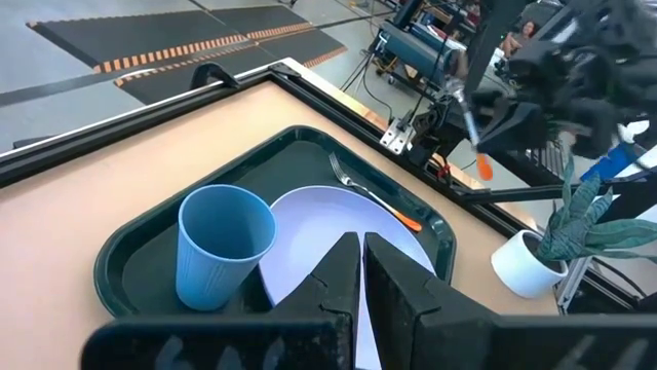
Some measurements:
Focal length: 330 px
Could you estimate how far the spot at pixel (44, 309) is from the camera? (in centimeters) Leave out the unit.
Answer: 28.5
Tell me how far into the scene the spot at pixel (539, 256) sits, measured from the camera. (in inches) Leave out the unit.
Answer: 24.3
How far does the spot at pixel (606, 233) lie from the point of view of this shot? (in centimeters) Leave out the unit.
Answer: 52.8
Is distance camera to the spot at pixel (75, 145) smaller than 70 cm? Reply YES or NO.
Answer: YES
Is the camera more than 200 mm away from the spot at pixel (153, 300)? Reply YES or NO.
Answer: YES
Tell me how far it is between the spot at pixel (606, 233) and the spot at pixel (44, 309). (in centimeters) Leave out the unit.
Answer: 73.1
